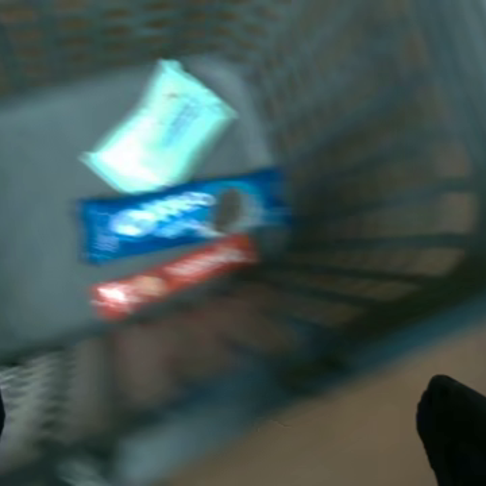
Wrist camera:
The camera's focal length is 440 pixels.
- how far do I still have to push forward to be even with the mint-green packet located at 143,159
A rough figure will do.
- 33 cm
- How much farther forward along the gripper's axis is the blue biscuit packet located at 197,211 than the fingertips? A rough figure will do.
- 32 cm
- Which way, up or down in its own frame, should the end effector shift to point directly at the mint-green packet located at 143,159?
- down
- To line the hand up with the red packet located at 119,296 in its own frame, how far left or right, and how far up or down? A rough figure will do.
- 8 cm left and 15 cm down
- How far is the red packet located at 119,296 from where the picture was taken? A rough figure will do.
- 41 cm
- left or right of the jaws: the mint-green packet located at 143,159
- left
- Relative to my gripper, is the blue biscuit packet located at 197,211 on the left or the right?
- left
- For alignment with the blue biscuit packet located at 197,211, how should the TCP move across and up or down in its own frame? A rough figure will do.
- 1 cm left and 8 cm down
